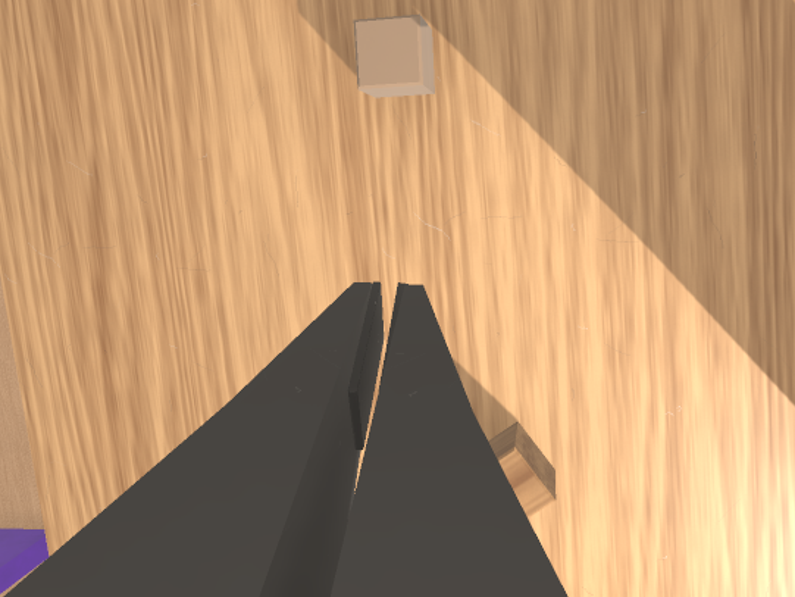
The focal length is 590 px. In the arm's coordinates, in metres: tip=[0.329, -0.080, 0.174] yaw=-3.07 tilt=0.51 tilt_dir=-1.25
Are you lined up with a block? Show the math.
Block: at (394, 56)
Going straight down, the gripper lands at: (501, 217)
Gap right in the picture ~ -0.048 m
Gap up in the picture ~ 0.071 m
Picture right, in the arm's axes = (cos(yaw), sin(yaw)) = (cos(-3.07), sin(-3.07)) = (-0.997, -0.072)
Picture up, in the arm's axes = (-sin(yaw), cos(yaw)) = (0.072, -0.997)
Move = gap right * picture right + gap up * picture up = -0.048 * (-0.997, -0.072) + 0.071 * (0.072, -0.997) = (0.053, -0.067) m
Target = tip + move = (0.329, -0.080) + (0.053, -0.067) = (0.382, -0.147) m
Distance to move = sqrt(0.053**2 + (-0.067)**2) = 0.085 m
Lined up (within 0.02 m)? 0.085 >= 0.02, so no
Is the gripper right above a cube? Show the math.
Cube: at (525, 468)
Going straight down, the gripper lands at: (501, 217)
Gap right in the picture ~ 0.019 m
Gap up in the picture ~ -0.114 m
Picture right, in the arm's axes = (cos(yaw), sin(yaw)) = (cos(-3.07), sin(-3.07)) = (-0.997, -0.072)
Picture up, in the arm's axes = (-sin(yaw), cos(yaw)) = (0.072, -0.997)
Move = gap right * picture right + gap up * picture up = 0.019 * (-0.997, -0.072) + (-0.114) * (0.072, -0.997) = (-0.027, 0.112) m
Target = tip + move = (0.329, -0.080) + (-0.027, 0.112) = (0.302, 0.032) m
Distance to move = sqrt((-0.027)**2 + 0.112**2) = 0.115 m
Lined up (within 0.02 m)? 0.115 >= 0.02, so no
